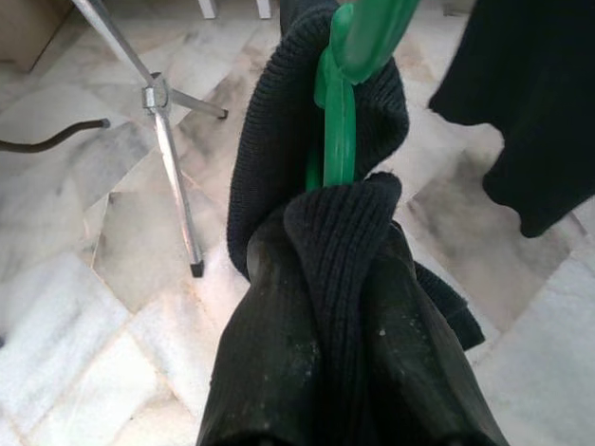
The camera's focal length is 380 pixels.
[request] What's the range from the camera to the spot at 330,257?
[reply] 6.1cm.
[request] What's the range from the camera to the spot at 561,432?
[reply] 61.8cm.
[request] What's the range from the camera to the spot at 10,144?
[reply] 77.7cm.
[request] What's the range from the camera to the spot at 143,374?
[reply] 72.7cm.
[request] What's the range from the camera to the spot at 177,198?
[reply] 72.7cm.
